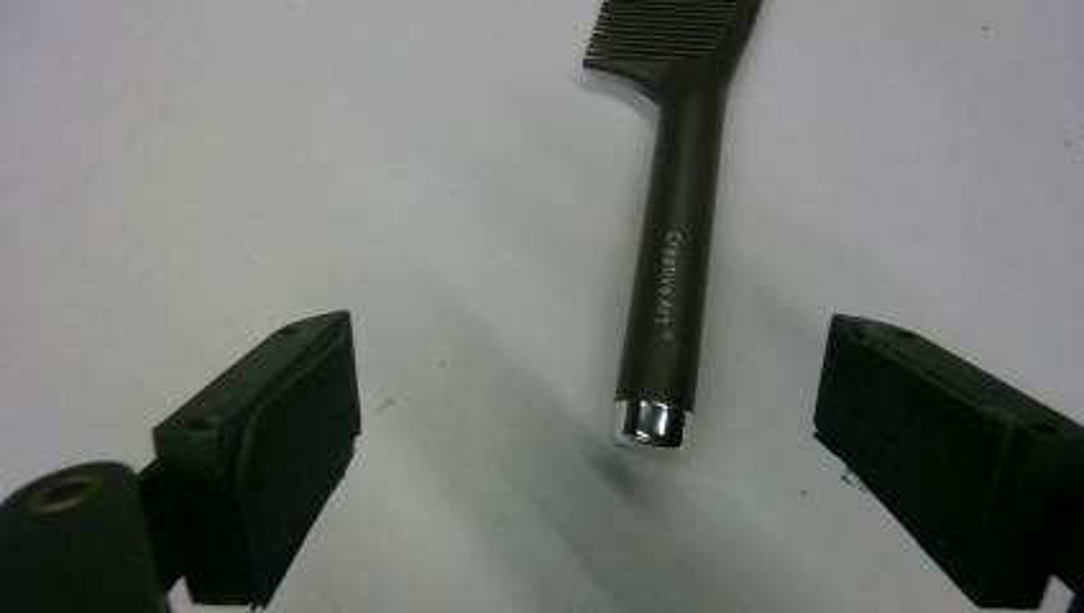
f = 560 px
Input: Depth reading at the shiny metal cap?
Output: 4.9 inches or so.
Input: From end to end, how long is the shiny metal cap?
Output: It's 0.6 inches long.
